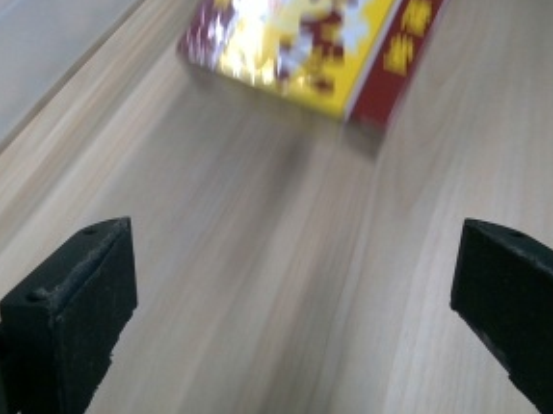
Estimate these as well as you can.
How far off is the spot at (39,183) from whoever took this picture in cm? 16.6
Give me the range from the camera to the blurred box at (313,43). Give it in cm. 10.6
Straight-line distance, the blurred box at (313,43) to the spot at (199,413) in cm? 11.5
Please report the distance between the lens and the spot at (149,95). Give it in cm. 19.7
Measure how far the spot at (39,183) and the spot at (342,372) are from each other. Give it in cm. 13.8
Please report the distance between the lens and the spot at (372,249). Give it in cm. 16.9
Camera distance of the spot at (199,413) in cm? 13.0
